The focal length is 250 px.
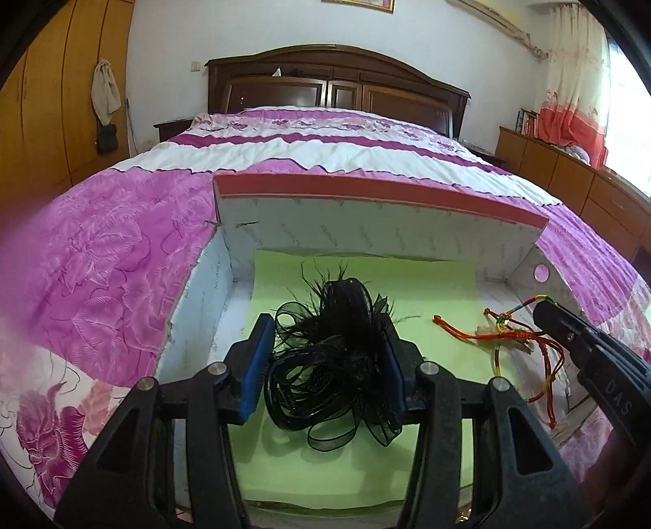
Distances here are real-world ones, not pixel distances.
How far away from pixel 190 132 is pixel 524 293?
1.11 metres

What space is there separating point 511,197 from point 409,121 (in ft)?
4.51

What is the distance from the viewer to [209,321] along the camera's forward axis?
139 mm

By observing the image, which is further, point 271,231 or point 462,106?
point 462,106

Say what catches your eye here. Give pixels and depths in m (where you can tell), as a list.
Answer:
- pink-edged lid (378, 228): 0.166 m
- cord (504, 337)
- black feathered ribbon hair ornament (333, 350): 0.098 m
- light green paper sheet (439, 285): 0.188 m

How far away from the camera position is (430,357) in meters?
0.14

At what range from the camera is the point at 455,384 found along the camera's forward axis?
6.3cm

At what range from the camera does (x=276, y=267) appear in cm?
17.9

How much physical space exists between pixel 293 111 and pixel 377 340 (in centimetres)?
143.4

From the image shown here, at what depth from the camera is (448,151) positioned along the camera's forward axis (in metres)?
0.95

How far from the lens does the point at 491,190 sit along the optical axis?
52.3 cm

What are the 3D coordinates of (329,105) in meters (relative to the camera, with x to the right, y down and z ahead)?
(0.057, -1.079, 1.507)

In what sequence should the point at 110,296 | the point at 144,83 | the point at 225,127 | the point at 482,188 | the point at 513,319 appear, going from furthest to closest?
the point at 144,83
the point at 225,127
the point at 482,188
the point at 513,319
the point at 110,296

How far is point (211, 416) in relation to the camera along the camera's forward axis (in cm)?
5.3

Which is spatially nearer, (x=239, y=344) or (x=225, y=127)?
(x=239, y=344)

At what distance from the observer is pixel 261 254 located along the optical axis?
6.92 inches

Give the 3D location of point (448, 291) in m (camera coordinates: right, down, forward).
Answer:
(0.106, 0.027, 0.188)

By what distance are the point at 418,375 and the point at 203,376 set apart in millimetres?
69
